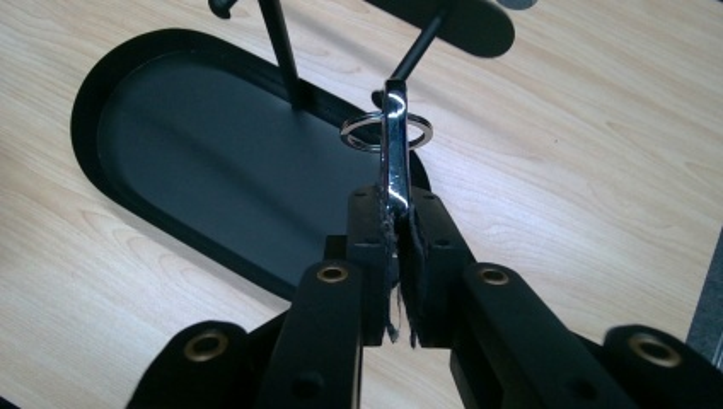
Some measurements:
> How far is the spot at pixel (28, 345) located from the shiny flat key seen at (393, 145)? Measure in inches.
13.5 in.
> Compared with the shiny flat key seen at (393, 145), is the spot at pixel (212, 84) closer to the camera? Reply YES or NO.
NO.
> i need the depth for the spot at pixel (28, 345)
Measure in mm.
278 mm.
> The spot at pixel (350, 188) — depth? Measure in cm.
30.9 cm.
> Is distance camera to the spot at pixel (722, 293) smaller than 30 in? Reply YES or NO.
YES.
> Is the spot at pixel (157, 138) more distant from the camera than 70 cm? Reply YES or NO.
NO.
